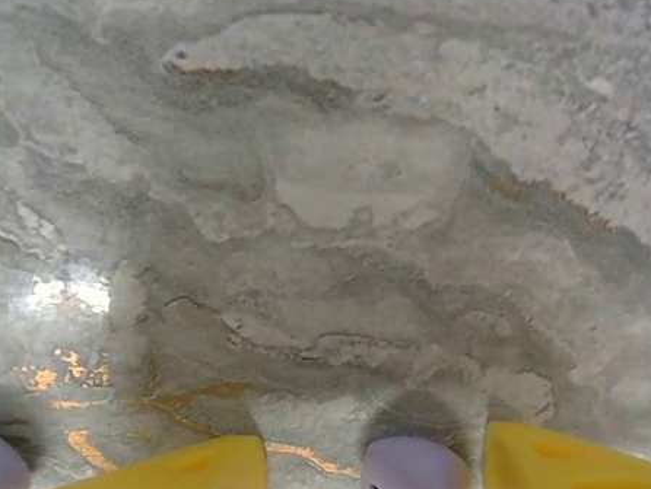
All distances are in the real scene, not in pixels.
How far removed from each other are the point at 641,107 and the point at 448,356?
0.043 m

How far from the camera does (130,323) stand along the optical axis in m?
0.082

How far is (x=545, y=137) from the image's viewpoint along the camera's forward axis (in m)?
0.071

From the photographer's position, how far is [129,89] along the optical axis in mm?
68

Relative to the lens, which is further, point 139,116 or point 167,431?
point 167,431

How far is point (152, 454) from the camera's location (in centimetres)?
9.3

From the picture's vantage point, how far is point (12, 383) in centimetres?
8.6

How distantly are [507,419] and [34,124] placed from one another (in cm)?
8.0

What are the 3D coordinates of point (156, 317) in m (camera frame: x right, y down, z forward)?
(-0.024, 0.010, 0.082)

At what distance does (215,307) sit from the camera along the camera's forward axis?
0.266ft

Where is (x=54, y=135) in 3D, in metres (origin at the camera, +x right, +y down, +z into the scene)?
(-0.033, -0.013, 0.071)

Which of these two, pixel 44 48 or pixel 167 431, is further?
pixel 167 431

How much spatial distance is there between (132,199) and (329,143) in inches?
1.03

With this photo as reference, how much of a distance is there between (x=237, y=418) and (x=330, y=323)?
0.074 feet

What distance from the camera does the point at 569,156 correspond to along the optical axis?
7.2 centimetres

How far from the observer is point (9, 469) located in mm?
86

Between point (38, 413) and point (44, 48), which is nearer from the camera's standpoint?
point (44, 48)

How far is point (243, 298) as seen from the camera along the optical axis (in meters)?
0.080

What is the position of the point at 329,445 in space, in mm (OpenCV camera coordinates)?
(1, 32, 92)

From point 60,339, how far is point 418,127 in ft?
0.190

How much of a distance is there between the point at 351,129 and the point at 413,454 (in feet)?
0.169
